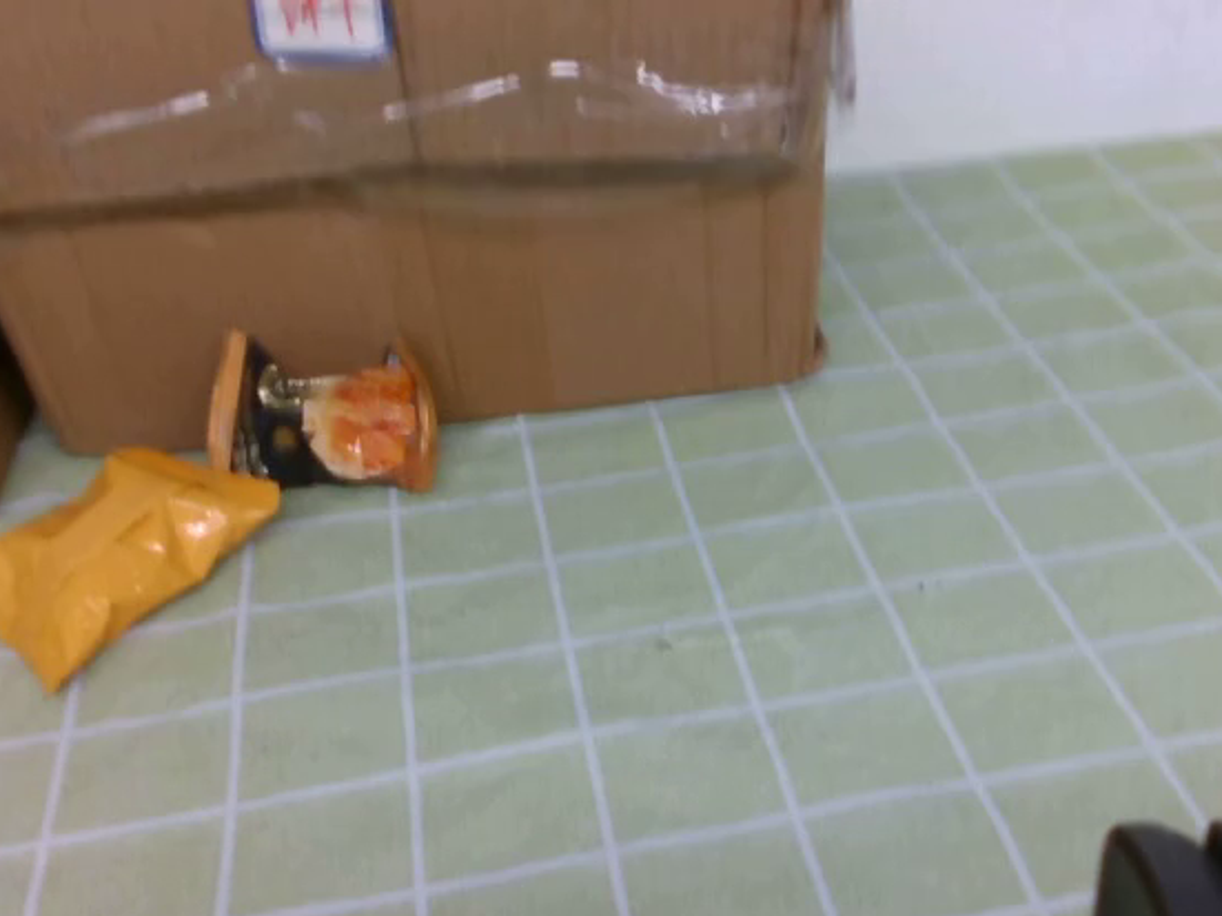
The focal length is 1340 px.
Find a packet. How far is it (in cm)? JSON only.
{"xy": [65, 582], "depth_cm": 40.3}
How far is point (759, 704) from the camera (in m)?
0.378
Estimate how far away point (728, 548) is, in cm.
43.1
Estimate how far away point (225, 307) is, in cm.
45.3
